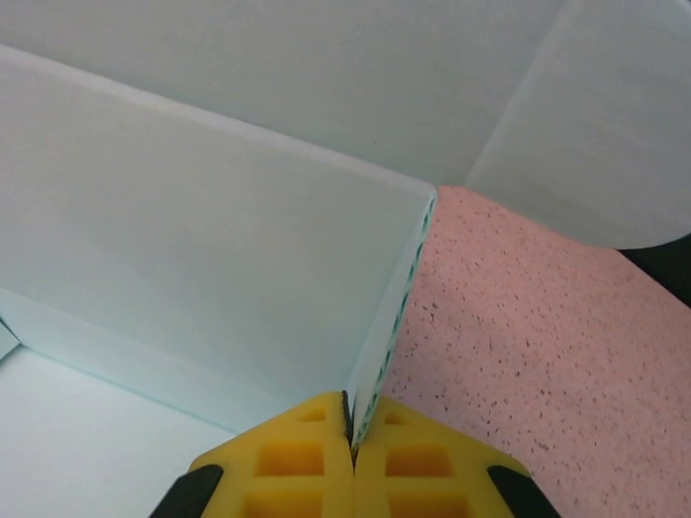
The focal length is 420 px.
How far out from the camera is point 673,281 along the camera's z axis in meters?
0.439

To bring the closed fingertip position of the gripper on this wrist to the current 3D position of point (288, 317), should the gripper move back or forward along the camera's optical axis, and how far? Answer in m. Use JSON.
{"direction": "forward", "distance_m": 0.035}

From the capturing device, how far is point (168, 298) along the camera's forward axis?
140 millimetres

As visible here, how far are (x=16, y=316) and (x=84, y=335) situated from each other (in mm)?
33

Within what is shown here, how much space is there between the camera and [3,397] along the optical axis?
179 millimetres

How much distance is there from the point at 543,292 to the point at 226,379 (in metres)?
0.284

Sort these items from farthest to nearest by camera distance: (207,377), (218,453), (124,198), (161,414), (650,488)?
(650,488) → (161,414) → (207,377) → (124,198) → (218,453)

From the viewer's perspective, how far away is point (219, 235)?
114mm

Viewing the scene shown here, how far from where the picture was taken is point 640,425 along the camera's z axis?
0.991ft

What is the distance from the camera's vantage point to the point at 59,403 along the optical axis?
0.186m

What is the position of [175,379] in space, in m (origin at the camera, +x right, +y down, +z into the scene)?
(-0.073, 0.050, 0.180)

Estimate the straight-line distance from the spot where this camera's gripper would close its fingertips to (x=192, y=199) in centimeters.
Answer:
6.8

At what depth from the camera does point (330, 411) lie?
8.2 centimetres

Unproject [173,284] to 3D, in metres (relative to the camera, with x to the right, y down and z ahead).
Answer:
(-0.055, 0.007, 0.134)

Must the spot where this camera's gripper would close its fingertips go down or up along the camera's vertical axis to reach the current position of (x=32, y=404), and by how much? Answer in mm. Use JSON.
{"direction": "down", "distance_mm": 27}

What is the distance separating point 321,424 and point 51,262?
0.120 metres

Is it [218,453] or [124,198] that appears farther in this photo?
[124,198]

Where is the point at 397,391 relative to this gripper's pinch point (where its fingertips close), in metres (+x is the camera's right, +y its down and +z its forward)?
(0.028, 0.039, 0.149)

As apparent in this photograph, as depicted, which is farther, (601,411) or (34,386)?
(601,411)

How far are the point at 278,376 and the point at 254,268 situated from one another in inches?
2.05

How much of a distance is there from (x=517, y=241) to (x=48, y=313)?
1.156 ft

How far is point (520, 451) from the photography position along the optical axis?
25.0 centimetres

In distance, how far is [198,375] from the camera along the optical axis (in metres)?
0.170

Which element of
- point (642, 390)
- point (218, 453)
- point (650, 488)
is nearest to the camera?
point (218, 453)

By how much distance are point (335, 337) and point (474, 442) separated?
0.063 meters

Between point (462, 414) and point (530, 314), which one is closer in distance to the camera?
point (462, 414)

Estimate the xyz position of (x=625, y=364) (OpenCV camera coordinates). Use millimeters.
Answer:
(225, 81, 338)
